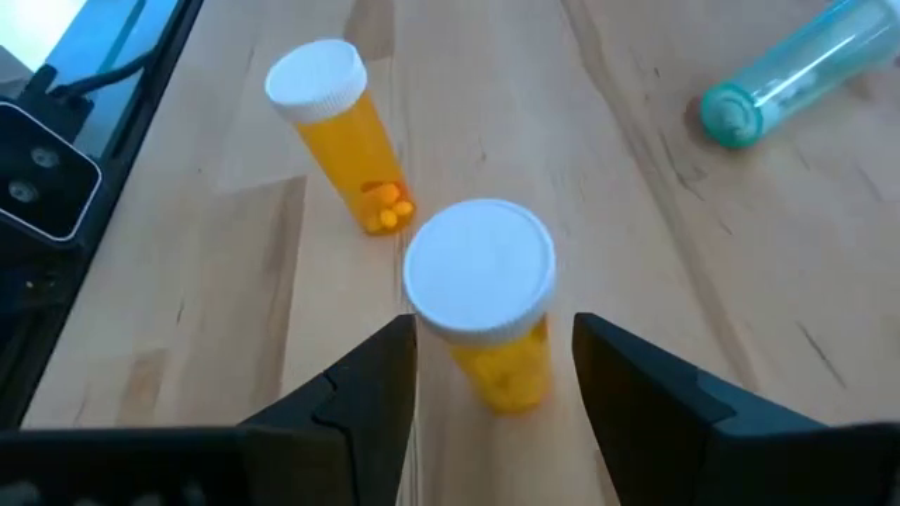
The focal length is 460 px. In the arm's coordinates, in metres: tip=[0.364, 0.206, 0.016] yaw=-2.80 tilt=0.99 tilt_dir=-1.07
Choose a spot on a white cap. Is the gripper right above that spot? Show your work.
White cap: pixel (480, 264)
Where the gripper would land: (502, 330)
Error right in the image ≈ 0.002 m
Error up in the image ≈ -0.005 m (measured parallel to the ground, though from here the point appears above the landing spot)
Image right, in the arm's axes = (cos(yaw), sin(yaw)) = (cos(-2.80), sin(-2.80)) = (-0.942, -0.335)
Image up, in the arm's axes = (-sin(yaw), cos(yaw)) = (0.335, -0.942)
Move = error right * image right + error up * image up = 0.002 * (-0.942, -0.335) + (-0.005) * (0.335, -0.942) = (-0.004, 0.004) m
Target = tip + move = (0.364, 0.206) + (-0.004, 0.004) = (0.360, 0.210) m
Distance to move = sqrt((-0.004)^2 + 0.004^2) = 0.006 m
Lined up (within 0.02 m)? 0.006 < 0.02, so yes
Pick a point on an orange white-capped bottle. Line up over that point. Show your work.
Orange white-capped bottle: pixel (317, 82)
Where the gripper would land: (502, 330)
Error right in the image ≈ -0.038 m
Error up in the image ≈ 0.055 m
Image right, in the arm's axes = (cos(yaw), sin(yaw)) = (cos(-2.80), sin(-2.80)) = (-0.942, -0.335)
Image up, in the arm's axes = (-sin(yaw), cos(yaw)) = (0.335, -0.942)
Move = error right * image right + error up * image up = -0.038 * (-0.942, -0.335) + 0.055 * (0.335, -0.942) = (0.054, -0.039) m
Target = tip + move = (0.364, 0.206) + (0.054, -0.039) = (0.418, 0.167) m
Distance to move = sqrt(0.054^2 + (-0.039)^2) = 0.067 m
Lined up to begin with (within 0.02 m)? 0.067 >= 0.02, so no
